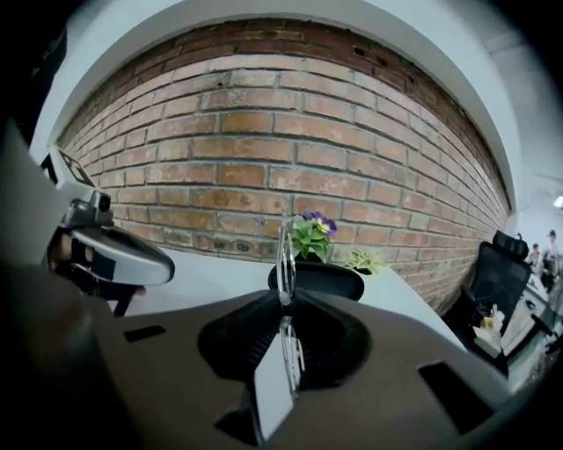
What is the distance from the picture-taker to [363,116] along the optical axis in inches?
9.39

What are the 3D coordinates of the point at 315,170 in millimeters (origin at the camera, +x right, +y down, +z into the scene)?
(67, -116, 278)

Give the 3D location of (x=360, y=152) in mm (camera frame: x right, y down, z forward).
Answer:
(176, -164, 265)

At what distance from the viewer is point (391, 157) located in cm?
26.7

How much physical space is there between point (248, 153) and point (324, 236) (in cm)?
23.2

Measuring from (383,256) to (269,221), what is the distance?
363mm

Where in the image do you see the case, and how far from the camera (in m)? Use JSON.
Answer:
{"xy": [323, 279], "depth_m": 0.213}

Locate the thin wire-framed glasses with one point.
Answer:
[286,250]

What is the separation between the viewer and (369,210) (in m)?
0.31

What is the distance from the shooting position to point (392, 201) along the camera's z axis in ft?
0.99

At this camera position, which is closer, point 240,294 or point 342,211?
point 240,294

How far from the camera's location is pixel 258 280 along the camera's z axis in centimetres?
27.9

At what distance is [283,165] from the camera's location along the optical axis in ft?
0.90

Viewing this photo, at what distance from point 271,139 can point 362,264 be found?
12.86 inches

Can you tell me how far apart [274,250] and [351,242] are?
20.6 cm

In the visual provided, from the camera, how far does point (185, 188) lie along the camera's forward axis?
0.28 metres

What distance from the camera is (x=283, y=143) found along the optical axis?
25.9cm

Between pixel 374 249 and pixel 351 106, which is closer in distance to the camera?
pixel 351 106
